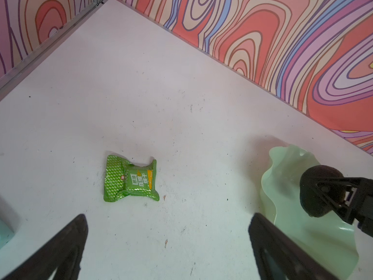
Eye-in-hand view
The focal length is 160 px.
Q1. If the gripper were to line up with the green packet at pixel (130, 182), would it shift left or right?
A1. Left.

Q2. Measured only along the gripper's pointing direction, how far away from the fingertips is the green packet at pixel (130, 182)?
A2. 0.138 m.

